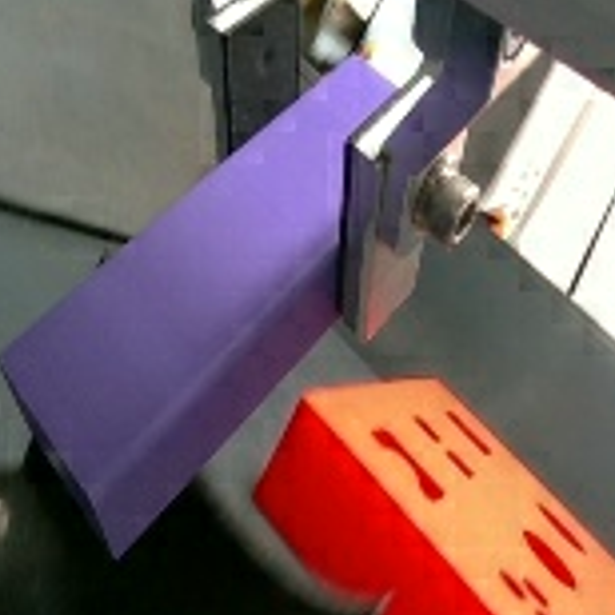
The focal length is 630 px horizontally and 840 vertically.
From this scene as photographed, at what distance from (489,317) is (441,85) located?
0.487 metres

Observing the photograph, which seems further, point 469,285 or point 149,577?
point 469,285

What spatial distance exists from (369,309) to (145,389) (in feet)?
0.164

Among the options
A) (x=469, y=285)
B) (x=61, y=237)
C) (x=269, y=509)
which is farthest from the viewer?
(x=469, y=285)

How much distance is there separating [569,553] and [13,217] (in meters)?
0.369

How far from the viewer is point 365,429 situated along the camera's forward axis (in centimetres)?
31.5

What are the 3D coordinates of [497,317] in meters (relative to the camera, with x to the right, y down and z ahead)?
(0.172, 0.007, 0.571)

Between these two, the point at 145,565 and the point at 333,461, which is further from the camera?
the point at 333,461

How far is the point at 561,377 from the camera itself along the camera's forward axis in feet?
1.775

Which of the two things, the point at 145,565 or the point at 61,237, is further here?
the point at 61,237

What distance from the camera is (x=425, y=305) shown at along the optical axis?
60.0 cm

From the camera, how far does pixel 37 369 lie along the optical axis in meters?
0.105

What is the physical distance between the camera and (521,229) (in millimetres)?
666

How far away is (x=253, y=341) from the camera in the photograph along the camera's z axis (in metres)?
0.114

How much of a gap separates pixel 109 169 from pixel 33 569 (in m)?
0.288

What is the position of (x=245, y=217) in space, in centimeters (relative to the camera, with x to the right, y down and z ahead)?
(-1.2, -1.3, 12.4)

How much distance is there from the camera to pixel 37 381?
4.07 inches

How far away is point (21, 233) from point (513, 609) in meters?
0.300

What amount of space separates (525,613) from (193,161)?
1.204ft

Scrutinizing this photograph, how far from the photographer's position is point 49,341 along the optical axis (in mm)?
108

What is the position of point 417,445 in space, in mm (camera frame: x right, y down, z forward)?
(61, 58, 345)

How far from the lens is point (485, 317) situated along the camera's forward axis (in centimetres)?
57.5

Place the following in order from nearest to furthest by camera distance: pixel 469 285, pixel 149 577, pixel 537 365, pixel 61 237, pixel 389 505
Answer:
pixel 149 577 < pixel 389 505 < pixel 61 237 < pixel 537 365 < pixel 469 285
